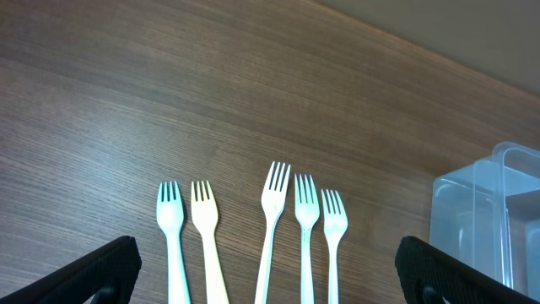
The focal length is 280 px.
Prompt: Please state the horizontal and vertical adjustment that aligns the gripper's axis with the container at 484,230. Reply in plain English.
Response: To line the gripper up with the container at 484,230 in its own frame, it should move 21 cm to the right and 11 cm down.

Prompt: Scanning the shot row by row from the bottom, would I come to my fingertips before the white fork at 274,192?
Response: Yes.

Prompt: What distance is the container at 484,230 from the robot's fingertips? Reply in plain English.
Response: The container at 484,230 is 27 cm away.

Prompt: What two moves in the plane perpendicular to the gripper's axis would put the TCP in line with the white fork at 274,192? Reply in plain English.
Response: Shift 1 cm to the right and 10 cm down.

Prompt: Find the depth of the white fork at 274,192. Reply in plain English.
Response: It's about 31 cm away.

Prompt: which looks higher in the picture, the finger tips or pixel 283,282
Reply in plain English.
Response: The finger tips are higher in the picture.

